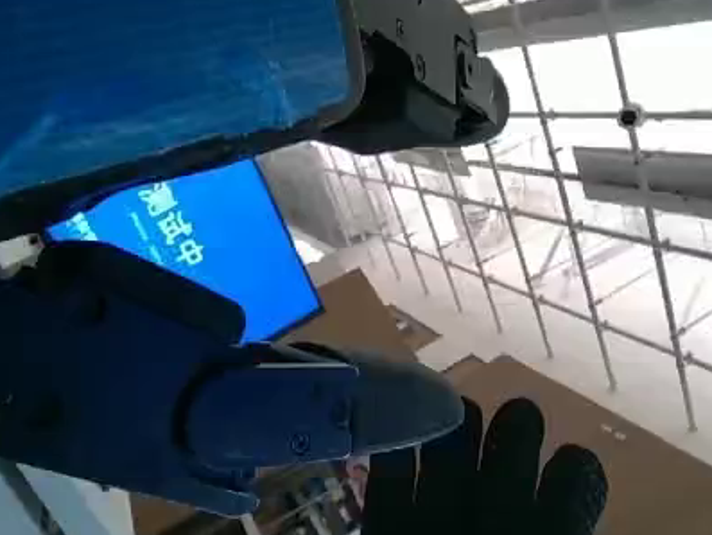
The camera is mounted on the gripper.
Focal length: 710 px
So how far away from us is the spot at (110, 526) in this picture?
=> The camera is 101.4 centimeters from the spot at (110, 526).
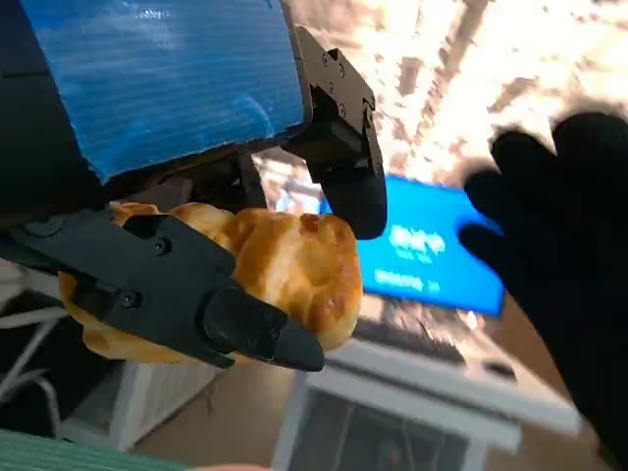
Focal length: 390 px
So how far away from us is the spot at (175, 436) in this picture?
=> The camera is 158.6 centimeters from the spot at (175, 436).
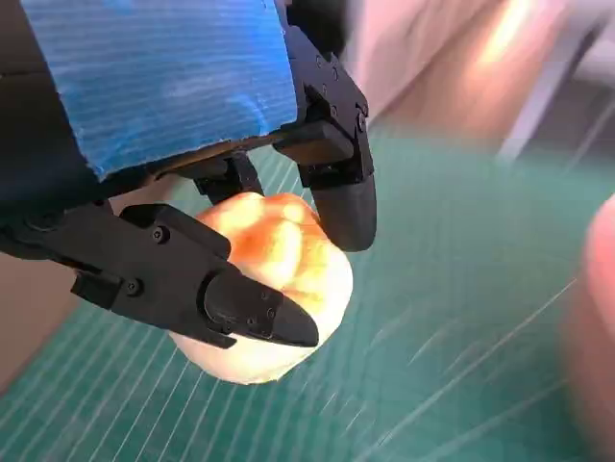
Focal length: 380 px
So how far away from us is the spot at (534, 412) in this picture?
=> The camera is 19.1 centimeters from the spot at (534, 412).
